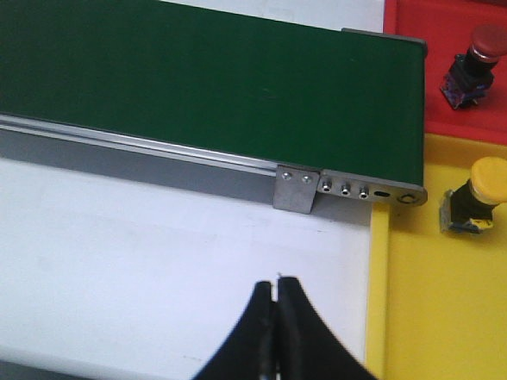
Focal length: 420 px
Q: Compare the red button seen at (491, 39) and the yellow button seen at (497, 181): which one is closer to the gripper's fingertips?
A: The yellow button.
Q: If the fingertips moved straight toward the yellow tray seen at (459, 340) and could travel 0.18m, would they fall short of it? Return a boolean.
A: True
